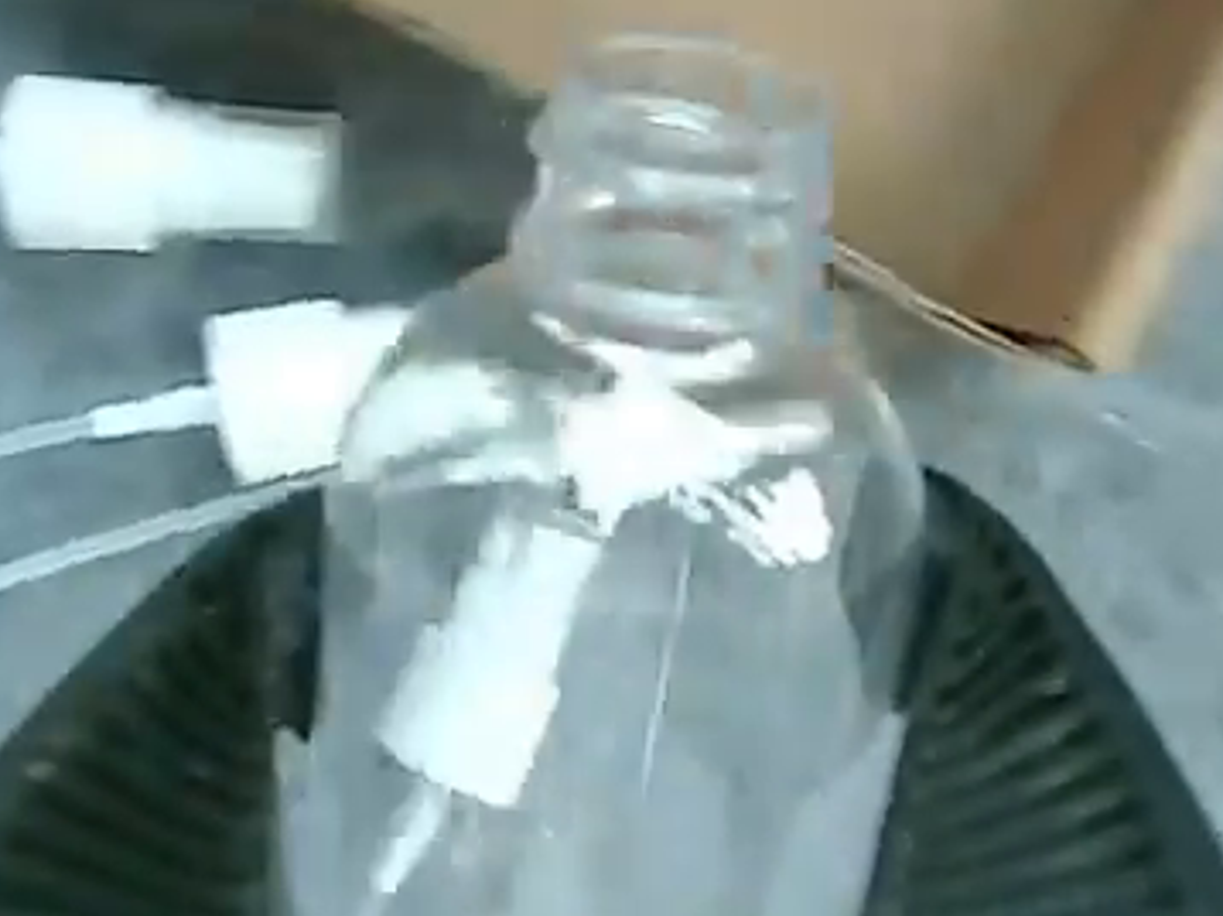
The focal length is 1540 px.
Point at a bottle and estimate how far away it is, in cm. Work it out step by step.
Position in the image: (626, 490)
Edges: (329, 535), (912, 576)
Size in pixels = √((912 - 329)² + (576 - 535)²) = 584 px
True size ≈ 4.4 cm
Distance from the camera = focal length × true size / size in pixels = 1540 × 4.4 / 584 = 11.6 cm
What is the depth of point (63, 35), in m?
0.214
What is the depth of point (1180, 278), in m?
0.227
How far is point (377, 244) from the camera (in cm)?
21.7
